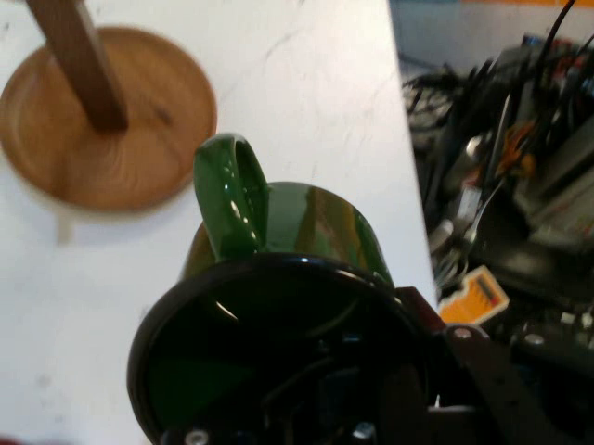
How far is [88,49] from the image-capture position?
0.984 ft

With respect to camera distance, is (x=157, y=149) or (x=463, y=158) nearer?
(x=157, y=149)

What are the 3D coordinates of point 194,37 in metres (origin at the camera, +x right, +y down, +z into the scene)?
(-0.081, -0.145, 0.444)

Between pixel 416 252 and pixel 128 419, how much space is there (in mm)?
221

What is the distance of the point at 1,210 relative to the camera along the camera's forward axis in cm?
39.3

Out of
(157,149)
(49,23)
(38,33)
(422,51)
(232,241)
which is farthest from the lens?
(422,51)

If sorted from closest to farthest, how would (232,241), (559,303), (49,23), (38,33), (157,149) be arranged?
(232,241), (49,23), (157,149), (38,33), (559,303)

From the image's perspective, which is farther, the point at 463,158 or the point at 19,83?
the point at 463,158

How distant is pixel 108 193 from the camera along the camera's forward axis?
0.378m

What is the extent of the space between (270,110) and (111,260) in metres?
0.160

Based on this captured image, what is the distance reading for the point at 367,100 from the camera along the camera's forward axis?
0.435 m

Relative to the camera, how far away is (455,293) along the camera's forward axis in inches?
29.51

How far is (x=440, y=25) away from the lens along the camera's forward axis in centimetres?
113.9

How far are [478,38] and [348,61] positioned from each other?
79.2 cm

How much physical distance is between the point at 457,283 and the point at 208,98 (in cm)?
48.0

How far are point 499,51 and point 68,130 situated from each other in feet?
3.148

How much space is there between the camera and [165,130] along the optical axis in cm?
39.3

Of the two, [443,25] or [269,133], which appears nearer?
[269,133]

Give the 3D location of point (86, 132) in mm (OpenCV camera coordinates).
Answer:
(-145, -62, 388)

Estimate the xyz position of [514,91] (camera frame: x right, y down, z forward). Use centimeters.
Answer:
(28.5, -17.3, 74.5)

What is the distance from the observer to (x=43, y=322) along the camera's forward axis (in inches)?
14.66

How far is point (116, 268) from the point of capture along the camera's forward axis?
38.5 centimetres

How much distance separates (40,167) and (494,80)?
59.5 cm
